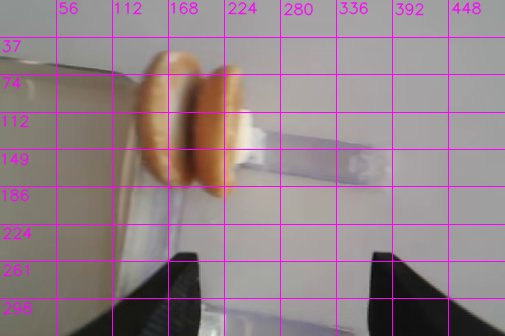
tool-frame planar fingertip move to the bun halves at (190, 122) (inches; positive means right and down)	[-2.4, -0.2]
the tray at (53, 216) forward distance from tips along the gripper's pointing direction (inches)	8.8
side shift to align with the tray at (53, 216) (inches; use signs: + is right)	-7.4
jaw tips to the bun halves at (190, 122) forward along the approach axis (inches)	7.2
